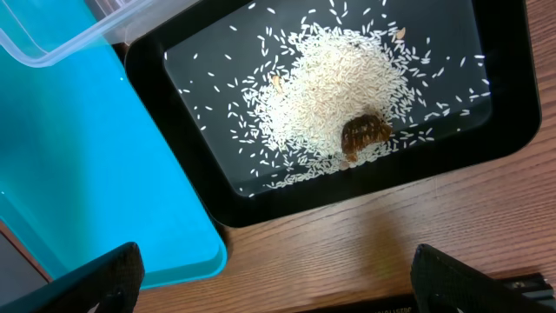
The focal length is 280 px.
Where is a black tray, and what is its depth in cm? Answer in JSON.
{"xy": [200, 52], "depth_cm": 24.9}
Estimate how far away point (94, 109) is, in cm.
29.7
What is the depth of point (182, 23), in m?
0.229
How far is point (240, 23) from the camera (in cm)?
23.2
